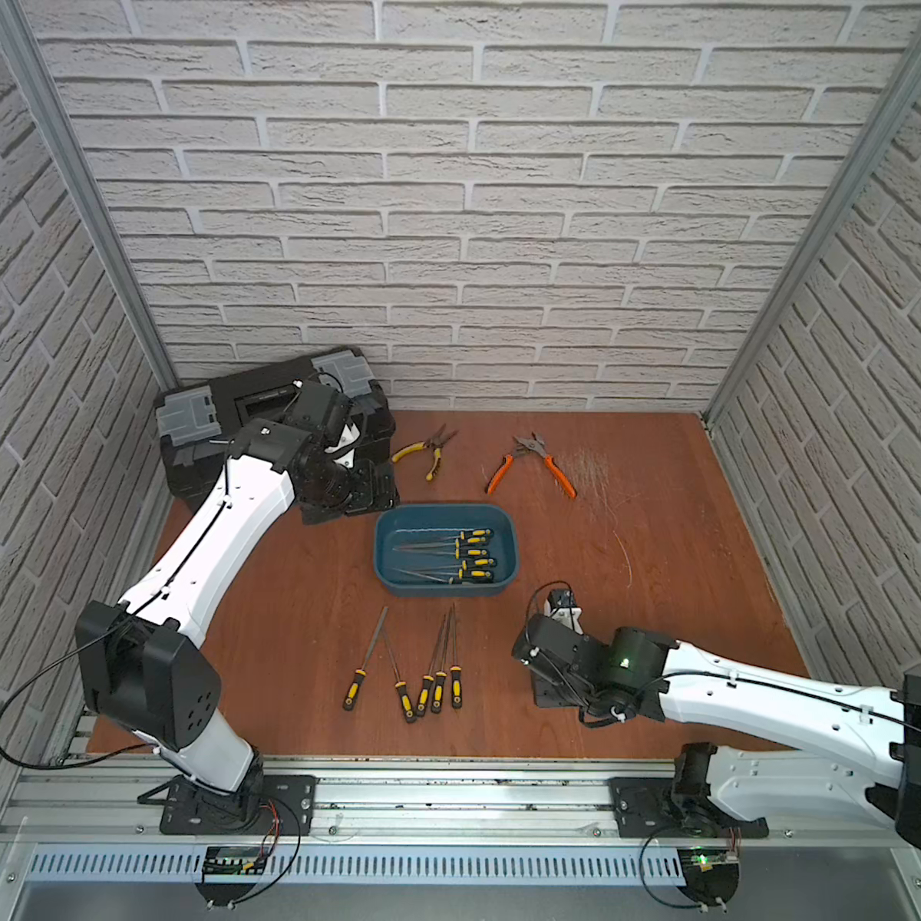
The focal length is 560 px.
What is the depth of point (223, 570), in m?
0.489
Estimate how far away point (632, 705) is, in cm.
54.5
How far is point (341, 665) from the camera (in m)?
0.882
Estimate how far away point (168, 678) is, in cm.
42.1
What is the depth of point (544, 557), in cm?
100.7
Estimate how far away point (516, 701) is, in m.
0.849
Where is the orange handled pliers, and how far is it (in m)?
(523, 447), 1.163 m
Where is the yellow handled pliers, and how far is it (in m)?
(437, 440), 1.173 m
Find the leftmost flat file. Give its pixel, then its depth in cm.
(351, 695), 84.0 cm
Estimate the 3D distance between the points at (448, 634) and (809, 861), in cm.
55.0
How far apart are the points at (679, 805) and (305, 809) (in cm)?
47.8
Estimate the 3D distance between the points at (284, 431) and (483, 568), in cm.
51.3
